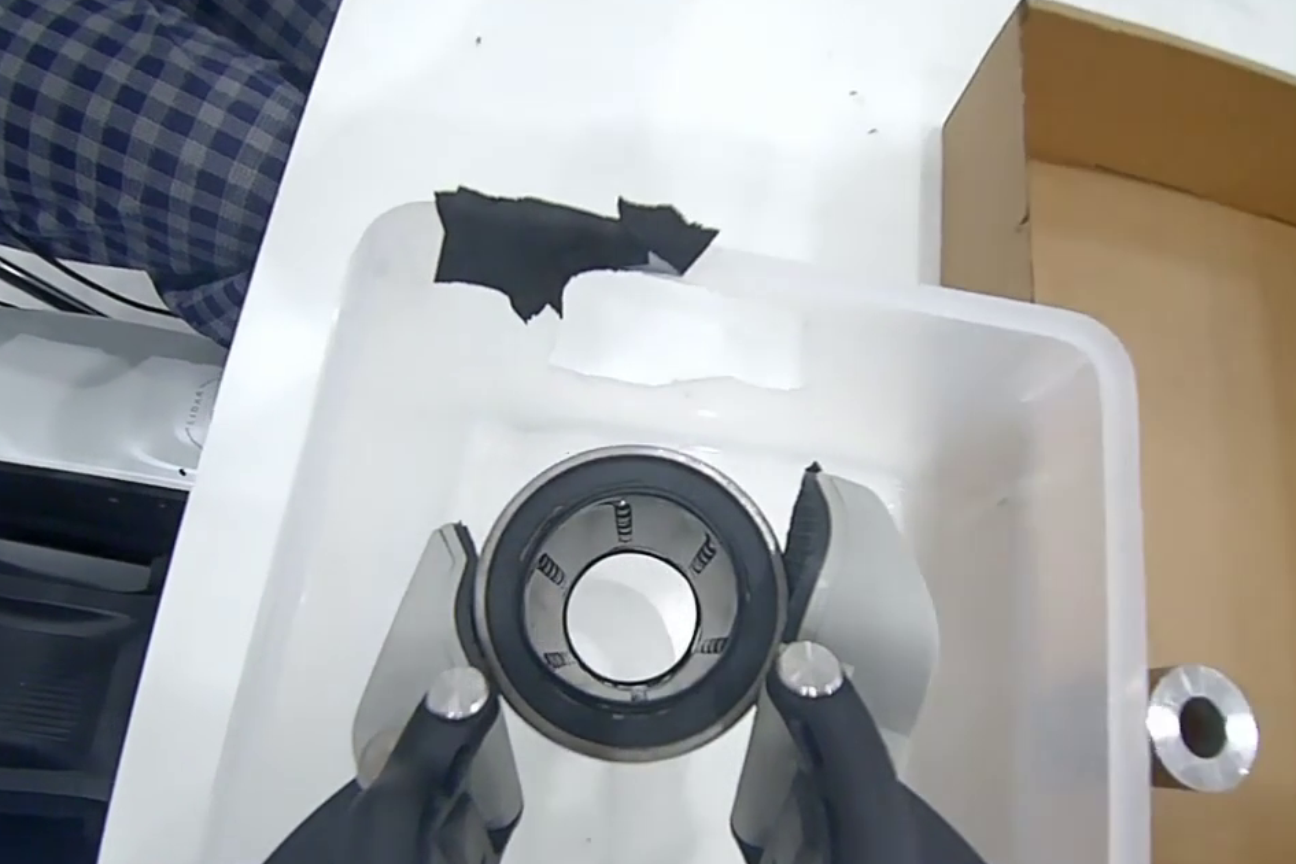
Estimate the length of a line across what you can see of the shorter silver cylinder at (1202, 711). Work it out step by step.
Actual size ~ 3.7 cm
Endpoints: (1202, 665), (1202, 792)
Apparent size = 792 - 665 = 127 px
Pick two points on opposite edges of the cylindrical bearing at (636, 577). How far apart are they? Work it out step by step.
Actual size ~ 5.0 cm
Endpoints: (572, 746), (684, 456)
Apparent size = sqrt((684 - 572)**2 + (746 - 456)**2) = 311 px
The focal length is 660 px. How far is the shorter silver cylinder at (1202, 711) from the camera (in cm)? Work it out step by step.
Depth = focal length * actual size / apparent size = 660 * 3.7 / 127 = 19.2 cm
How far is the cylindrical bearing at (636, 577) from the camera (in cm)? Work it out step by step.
Depth = focal length * actual size / apparent size = 660 * 5.0 / 311 = 10.6 cm
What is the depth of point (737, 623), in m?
0.105
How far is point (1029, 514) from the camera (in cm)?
18.1
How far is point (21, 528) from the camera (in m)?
0.535
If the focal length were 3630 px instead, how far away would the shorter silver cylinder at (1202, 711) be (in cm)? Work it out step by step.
Depth = focal length * actual size / apparent size = 3630 * 3.7 / 127 = 105.8 cm
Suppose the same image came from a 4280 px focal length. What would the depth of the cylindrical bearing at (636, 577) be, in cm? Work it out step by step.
Depth = focal length * actual size / apparent size = 4280 * 5.0 / 311 = 68.8 cm
